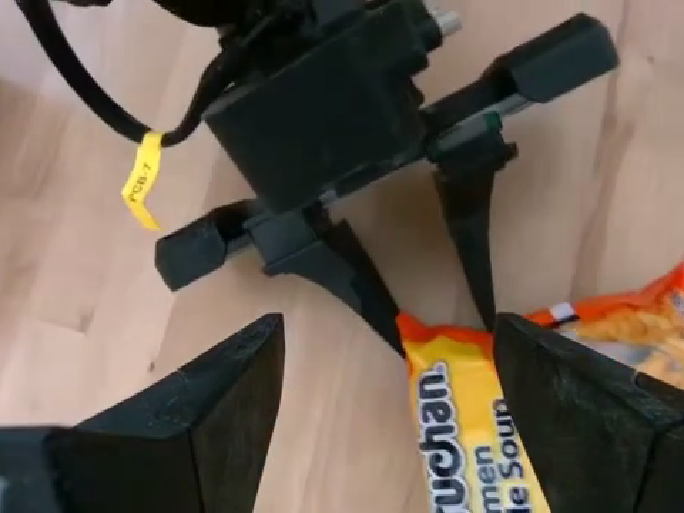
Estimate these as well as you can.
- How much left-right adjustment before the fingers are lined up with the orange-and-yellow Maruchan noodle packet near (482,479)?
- Right: 3.7 centimetres.
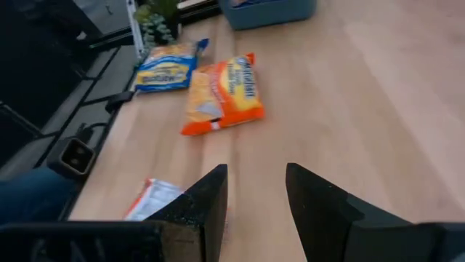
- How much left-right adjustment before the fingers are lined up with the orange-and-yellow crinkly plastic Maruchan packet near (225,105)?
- Left: 2.2 centimetres.
